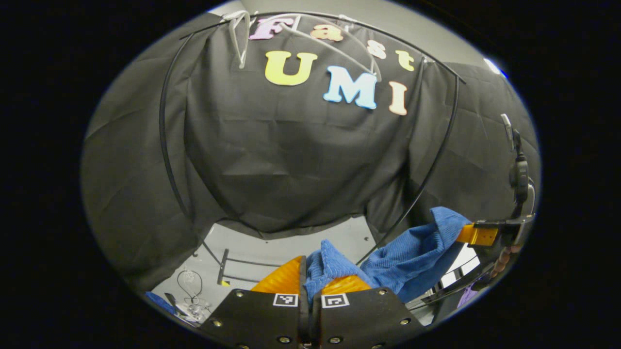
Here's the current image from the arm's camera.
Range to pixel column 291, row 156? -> The camera is 82.7 cm from pixel column 291, row 156.
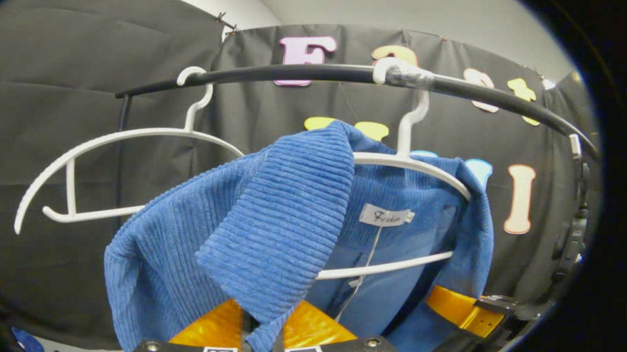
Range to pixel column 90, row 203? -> The camera is 59.5 cm from pixel column 90, row 203.
